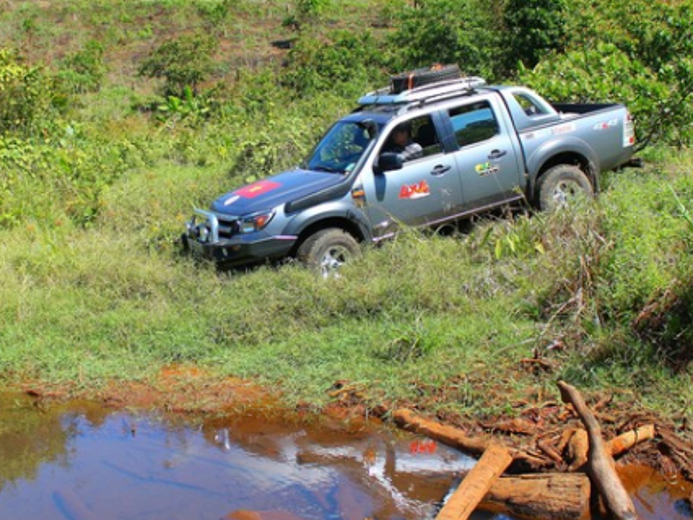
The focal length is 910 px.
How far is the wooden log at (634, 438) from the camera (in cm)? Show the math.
Opposite edges: (609, 450), (655, 426)
True size ≈ 31.2 cm
Size in pixels = √((655 − 609)² + (450 − 426)²) = 52 px
Distance = focal length × true size ÷ size in pixels = 910 × 31.2 ÷ 52 = 546.0 cm
